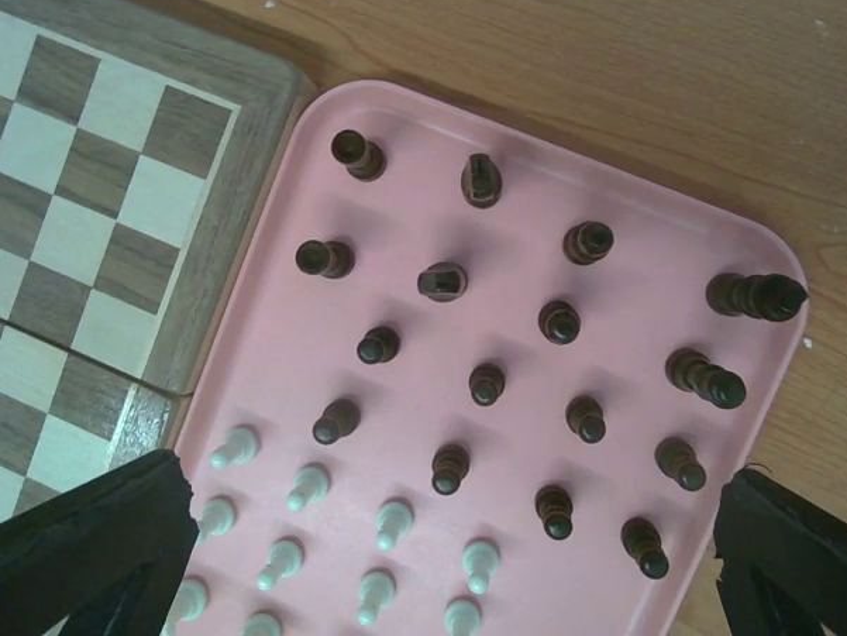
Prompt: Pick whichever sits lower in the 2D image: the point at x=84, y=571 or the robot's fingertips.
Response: The point at x=84, y=571 is lower in the 2D image.

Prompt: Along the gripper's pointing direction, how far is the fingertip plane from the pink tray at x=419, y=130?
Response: Roughly 171 millimetres ahead of the tips.

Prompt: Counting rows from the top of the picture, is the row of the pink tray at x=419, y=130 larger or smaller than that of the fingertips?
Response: The row number is smaller for the pink tray at x=419, y=130.

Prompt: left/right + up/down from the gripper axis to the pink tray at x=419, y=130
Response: It's 18 millimetres to the left and 34 millimetres up in the gripper's frame.

